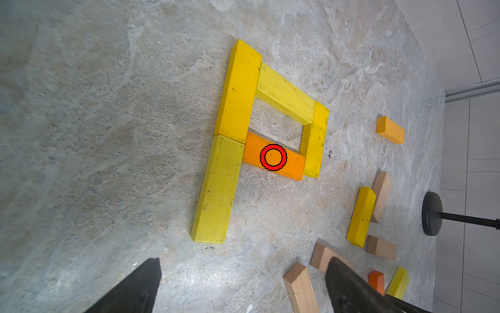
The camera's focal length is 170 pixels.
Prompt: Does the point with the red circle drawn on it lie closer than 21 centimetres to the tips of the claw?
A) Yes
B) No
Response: A) Yes

